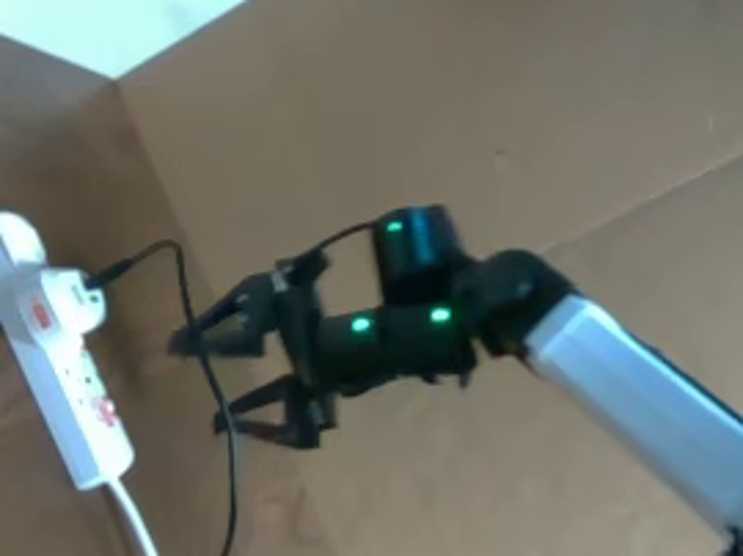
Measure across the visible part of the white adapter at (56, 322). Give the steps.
Actual span ≈ 20.5 cm
Endpoints: (6, 213), (126, 470)
Span in pixels = √((126 − 6)² + (470 − 213)²) = 284 px
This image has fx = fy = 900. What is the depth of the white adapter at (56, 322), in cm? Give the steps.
Distance = focal length × actual span / span in pixels = 900 × 20.5 / 284 = 65.0 cm
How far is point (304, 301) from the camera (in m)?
0.654
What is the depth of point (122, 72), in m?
1.078
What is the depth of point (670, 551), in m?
0.935
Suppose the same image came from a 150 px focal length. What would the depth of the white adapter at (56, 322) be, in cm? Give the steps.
Distance = focal length × actual span / span in pixels = 150 × 20.5 / 284 = 10.8 cm
